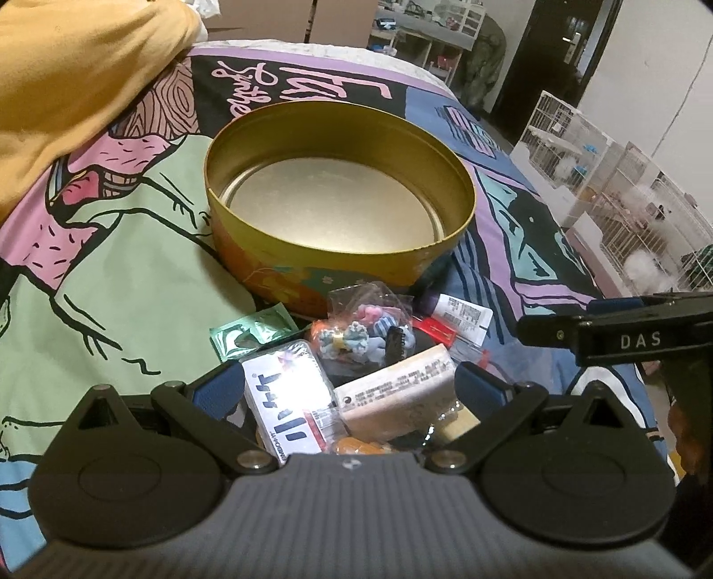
the green foil sachet at pixel (250, 330) camera distance: 25.2 cm
the tan labelled packet at pixel (401, 388) camera distance: 18.1 cm
the point at (559, 136) camera distance: 147.1 cm
the point at (320, 108) camera distance: 37.5 cm
the point at (376, 216) camera distance: 37.0 cm
